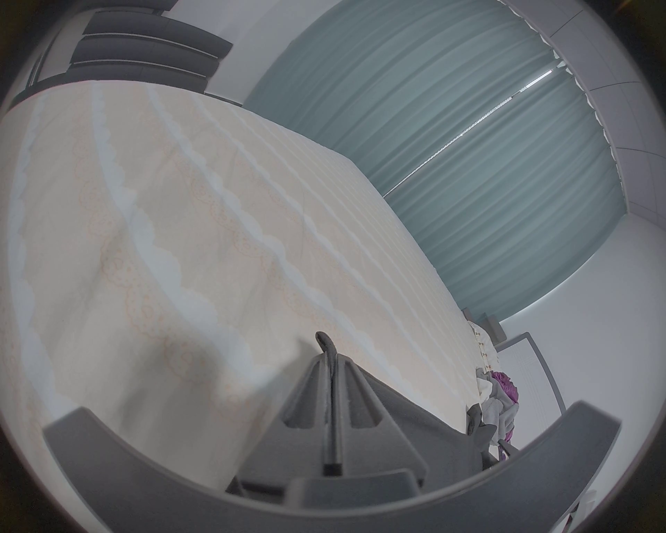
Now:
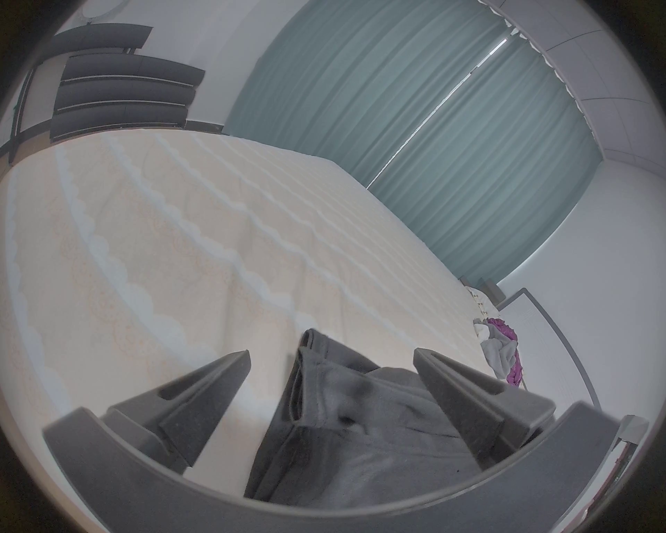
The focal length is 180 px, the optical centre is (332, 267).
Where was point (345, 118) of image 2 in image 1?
[372, 116]
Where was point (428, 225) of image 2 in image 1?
[441, 248]
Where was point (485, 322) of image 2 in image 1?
[489, 376]
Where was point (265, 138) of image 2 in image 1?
[283, 123]
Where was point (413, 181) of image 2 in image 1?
[434, 197]
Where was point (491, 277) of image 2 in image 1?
[495, 314]
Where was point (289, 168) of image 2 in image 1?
[287, 149]
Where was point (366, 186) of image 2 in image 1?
[383, 195]
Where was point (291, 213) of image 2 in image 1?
[246, 216]
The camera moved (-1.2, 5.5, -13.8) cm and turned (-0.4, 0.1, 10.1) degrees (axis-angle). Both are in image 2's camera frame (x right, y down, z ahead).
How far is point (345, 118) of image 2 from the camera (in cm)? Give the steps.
In image 1: (372, 116)
Lens distortion: too large to triangulate
Depth ≈ 118.7 cm
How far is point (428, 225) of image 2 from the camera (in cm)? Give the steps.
In image 1: (441, 248)
Lens distortion: too large to triangulate
Depth ≈ 143.9 cm
